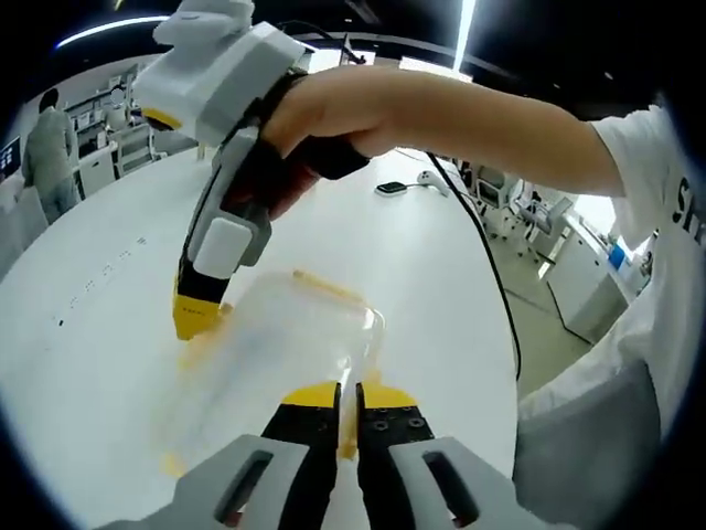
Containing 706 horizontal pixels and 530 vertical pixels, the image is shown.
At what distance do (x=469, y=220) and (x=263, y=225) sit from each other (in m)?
0.626

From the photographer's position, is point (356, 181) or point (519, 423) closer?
point (519, 423)

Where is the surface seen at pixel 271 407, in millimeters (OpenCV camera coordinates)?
(-67, 115, 169)

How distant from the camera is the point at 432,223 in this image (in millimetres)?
504

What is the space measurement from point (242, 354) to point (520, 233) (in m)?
3.585

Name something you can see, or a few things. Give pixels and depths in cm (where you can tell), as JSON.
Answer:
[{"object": "person", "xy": [50, 133]}, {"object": "clear plastic container", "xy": [276, 342]}, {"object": "cable", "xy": [494, 269]}, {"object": "white table", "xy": [99, 332]}, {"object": "yellow latch", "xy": [320, 285], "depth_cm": 29.3}]

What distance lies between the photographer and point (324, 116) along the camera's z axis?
0.084 m

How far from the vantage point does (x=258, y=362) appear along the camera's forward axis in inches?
7.83

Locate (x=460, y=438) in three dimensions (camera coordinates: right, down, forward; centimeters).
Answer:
(10.8, 16.0, 16.5)

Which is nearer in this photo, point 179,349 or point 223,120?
point 223,120

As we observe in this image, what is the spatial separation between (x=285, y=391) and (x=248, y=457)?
15.3cm

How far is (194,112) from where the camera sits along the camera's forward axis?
0.058 meters

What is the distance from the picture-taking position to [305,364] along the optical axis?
0.683ft

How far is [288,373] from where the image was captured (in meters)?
0.198

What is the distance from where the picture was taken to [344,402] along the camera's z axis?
0.183 meters

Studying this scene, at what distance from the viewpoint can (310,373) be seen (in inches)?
7.97

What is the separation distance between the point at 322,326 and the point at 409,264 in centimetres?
18.4

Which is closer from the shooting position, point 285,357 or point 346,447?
point 346,447
